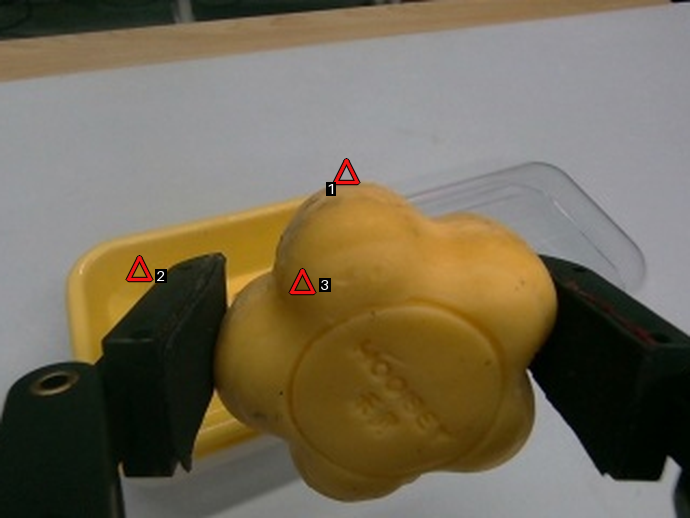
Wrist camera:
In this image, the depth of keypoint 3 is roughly seven centimetres.
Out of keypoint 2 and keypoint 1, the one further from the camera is keypoint 1.
